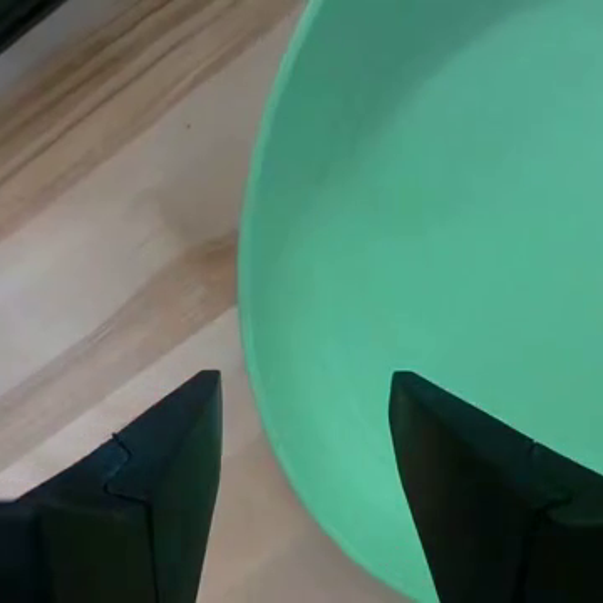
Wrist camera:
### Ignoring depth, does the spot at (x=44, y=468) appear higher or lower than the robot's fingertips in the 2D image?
In the 2D image, the spot at (x=44, y=468) appears lower than the robot's fingertips.

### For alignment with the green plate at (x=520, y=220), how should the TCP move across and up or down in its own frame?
Move the gripper 0.067 metres to the right and 0.024 metres up.

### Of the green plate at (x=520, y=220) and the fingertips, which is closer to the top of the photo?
The green plate at (x=520, y=220) is closer to the top edge than the fingertips.

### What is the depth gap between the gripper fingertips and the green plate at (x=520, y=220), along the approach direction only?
Close to 0.067 metres.

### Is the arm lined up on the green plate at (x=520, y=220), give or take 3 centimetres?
no

